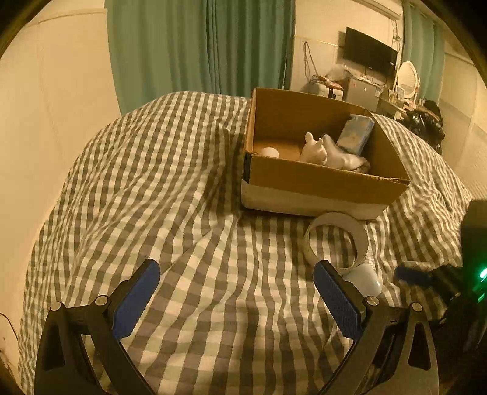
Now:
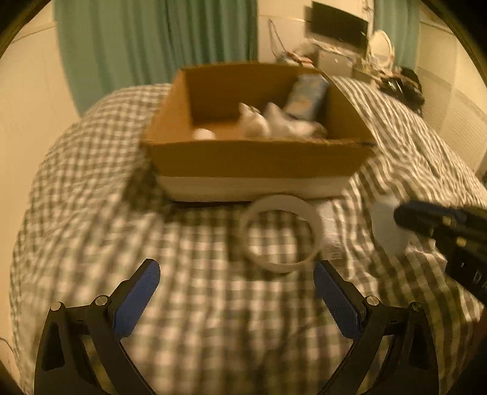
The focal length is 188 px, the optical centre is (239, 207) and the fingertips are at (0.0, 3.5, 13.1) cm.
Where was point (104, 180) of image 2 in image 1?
[171, 176]
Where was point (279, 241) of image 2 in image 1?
[330, 251]
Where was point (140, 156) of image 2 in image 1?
[211, 160]
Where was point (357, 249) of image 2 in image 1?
[385, 264]
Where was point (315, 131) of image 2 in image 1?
[362, 165]
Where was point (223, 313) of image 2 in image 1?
[291, 306]
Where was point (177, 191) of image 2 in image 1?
[258, 200]
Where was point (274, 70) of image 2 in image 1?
[330, 104]
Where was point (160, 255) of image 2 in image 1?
[243, 253]
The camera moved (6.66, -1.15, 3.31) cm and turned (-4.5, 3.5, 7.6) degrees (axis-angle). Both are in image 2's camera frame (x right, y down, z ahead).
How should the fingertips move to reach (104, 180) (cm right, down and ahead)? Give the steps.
Match in image 1: (171, 176)
Lens distortion: too large to triangulate
Estimated depth ≈ 20.0 cm
Right of the camera ≈ -18.0 cm
Down from the camera ≈ -3.6 cm
Offset = (right, down, depth) - fingertips = (-18.0, -3.6, 20.0) - (0.0, 3.5, 13.1) = (-18.0, -7.1, 6.9) cm
Would closing now pinch that exact spot? no
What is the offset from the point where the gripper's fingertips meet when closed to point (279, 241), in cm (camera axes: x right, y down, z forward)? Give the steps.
Match in image 1: (330, 251)
Lens distortion: too large to triangulate
Estimated depth ≈ 19.0 cm
Right of the camera ≈ 4.2 cm
Down from the camera ≈ 3.5 cm
Offset = (right, down, depth) - fingertips = (4.2, 3.5, 19.0) - (0.0, 3.5, 13.1) = (4.2, 0.0, 5.9) cm
Would closing now pinch that exact spot? no
